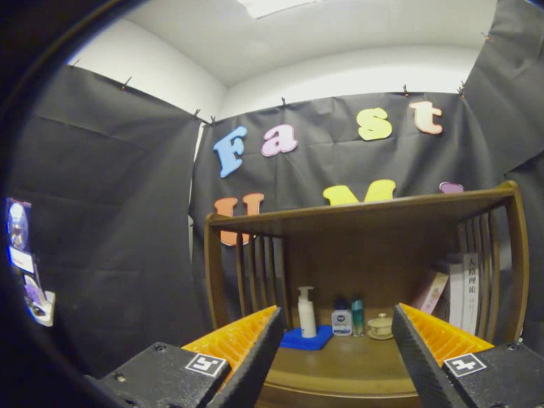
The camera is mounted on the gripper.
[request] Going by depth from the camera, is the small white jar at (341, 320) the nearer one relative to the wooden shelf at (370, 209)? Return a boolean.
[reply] false
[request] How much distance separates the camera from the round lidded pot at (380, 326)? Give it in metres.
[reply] approximately 0.444 m
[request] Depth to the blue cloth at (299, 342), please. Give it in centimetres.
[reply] approximately 48.4 cm
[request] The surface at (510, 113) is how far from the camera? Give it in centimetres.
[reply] approximately 47.6 cm
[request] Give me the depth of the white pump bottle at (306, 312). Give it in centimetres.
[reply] approximately 56.2 cm
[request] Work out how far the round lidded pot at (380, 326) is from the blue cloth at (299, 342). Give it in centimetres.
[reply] approximately 22.2 cm
